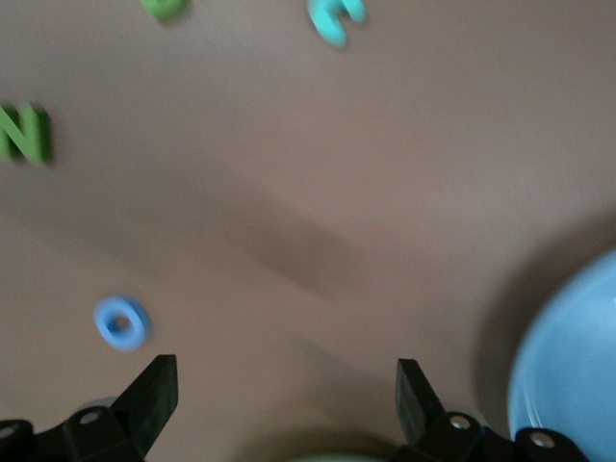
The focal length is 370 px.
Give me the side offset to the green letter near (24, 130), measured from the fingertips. left 15.8 cm
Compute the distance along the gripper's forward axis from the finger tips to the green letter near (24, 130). 6.3 cm
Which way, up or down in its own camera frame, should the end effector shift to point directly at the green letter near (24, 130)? up
